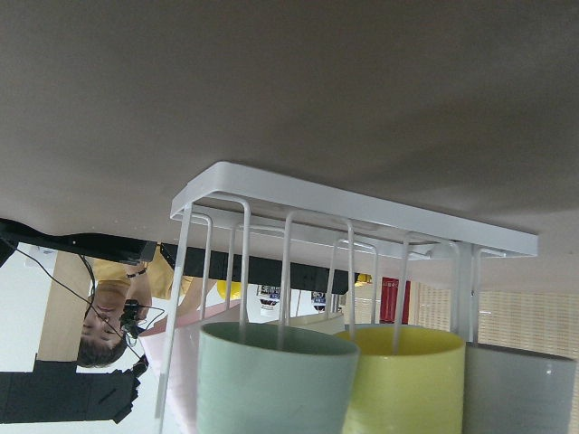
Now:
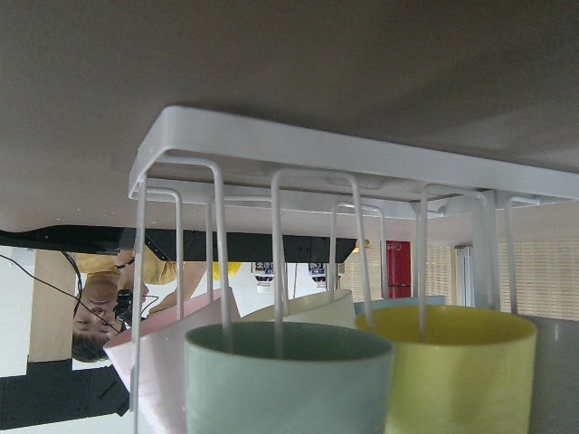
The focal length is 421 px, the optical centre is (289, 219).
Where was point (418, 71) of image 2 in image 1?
[391, 159]
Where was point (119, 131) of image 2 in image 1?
[179, 171]
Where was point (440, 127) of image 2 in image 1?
[414, 192]
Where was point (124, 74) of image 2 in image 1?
[198, 142]
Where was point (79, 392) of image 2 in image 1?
[79, 395]
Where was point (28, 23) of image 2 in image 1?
[151, 114]
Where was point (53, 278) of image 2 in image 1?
[70, 281]
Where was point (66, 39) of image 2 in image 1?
[170, 123]
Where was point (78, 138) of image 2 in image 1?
[146, 173]
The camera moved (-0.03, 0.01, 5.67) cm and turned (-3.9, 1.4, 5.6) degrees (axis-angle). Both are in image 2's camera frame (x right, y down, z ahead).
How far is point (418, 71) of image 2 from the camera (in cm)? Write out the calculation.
Same point in image 1: (391, 159)
Lens distortion: small
With the camera's turn undone = (391, 159) rotated by (3.9, -1.4, -5.6) degrees = (374, 121)
Parallax in y = 121 - 71 = 50 px
Pixels from centre = 121 - 219 = -98 px
Depth = (focal length × move down - pixels from centre × move ahead) / parallax = (421 × 0.01 - (-98) × 5.67) / 50 = (4.21 - (-555.66)) / 50 = 559.87 / 50 = 11.2 cm
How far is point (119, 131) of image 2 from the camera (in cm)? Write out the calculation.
Same point in image 1: (179, 171)
Lens distortion: small
With the camera's turn undone = (179, 171) rotated by (3.9, -1.4, -5.6) degrees = (161, 153)
Parallax in x = 161 - 119 = 42 px
Pixels from centre = 161 - 289 = -128 px
Depth = (focal length × move right - pixels from centre × move ahead) / parallax = (421 × (-0.03) - (-128) × 5.67) / 42 = (-12.63 - (-725.76)) / 42 = 713.13 / 42 = 17.0 cm
